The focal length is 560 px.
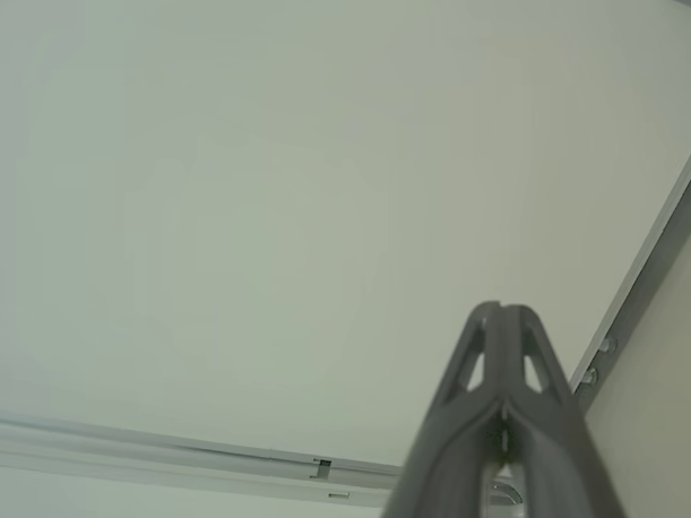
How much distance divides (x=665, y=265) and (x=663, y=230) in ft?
0.298

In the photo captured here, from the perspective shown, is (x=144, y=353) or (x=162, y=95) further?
(x=144, y=353)

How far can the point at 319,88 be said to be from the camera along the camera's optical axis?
2.461 ft

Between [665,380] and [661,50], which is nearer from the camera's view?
[661,50]

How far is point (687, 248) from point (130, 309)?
2.918ft

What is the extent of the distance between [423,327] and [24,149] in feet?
1.990

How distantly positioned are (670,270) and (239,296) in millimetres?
699

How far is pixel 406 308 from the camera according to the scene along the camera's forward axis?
35.85 inches

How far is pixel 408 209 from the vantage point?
81.8cm

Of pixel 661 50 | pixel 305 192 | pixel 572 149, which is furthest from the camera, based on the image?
pixel 305 192

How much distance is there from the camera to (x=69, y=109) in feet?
2.658

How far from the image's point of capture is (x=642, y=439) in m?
0.798

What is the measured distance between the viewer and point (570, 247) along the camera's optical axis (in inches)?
31.98

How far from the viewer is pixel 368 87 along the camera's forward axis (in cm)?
73.8

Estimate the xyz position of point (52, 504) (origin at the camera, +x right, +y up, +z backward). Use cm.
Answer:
(-44.6, -38.4, -96.9)

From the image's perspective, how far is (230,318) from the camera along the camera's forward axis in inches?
37.85

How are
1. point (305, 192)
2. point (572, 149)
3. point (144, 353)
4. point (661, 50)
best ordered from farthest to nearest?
1. point (144, 353)
2. point (305, 192)
3. point (572, 149)
4. point (661, 50)

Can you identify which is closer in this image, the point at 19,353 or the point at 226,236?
the point at 226,236

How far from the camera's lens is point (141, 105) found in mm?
795

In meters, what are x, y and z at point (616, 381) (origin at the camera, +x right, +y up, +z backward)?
(0.485, -0.225, -0.923)

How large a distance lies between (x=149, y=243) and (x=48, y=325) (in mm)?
248

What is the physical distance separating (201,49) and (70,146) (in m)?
0.231

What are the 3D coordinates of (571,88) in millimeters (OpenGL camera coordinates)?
(294, 227, -694)
